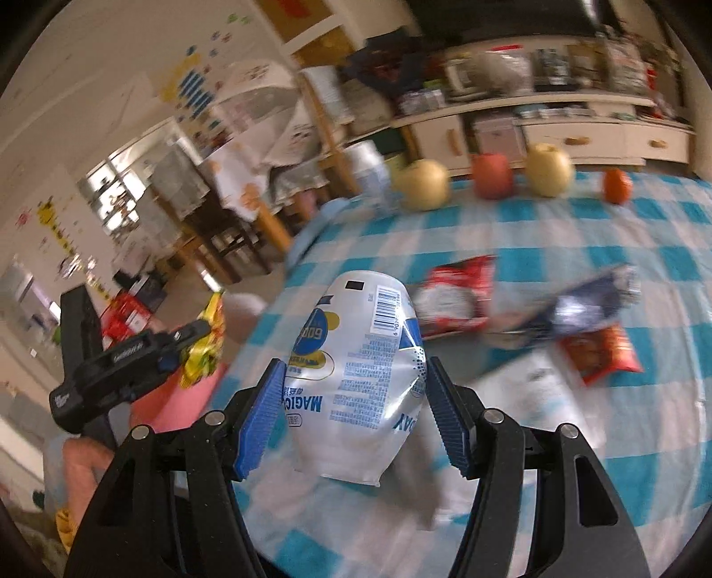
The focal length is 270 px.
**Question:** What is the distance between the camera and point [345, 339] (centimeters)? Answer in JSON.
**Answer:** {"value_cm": 11.1}

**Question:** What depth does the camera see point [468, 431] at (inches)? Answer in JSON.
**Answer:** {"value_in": 2.7}

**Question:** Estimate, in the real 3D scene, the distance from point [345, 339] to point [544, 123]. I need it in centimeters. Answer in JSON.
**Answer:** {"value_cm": 138.2}

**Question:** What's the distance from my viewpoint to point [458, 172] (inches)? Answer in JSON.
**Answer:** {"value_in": 49.1}

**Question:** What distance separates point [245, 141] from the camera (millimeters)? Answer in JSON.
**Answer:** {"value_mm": 1079}

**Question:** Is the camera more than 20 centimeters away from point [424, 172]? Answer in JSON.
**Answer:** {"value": true}

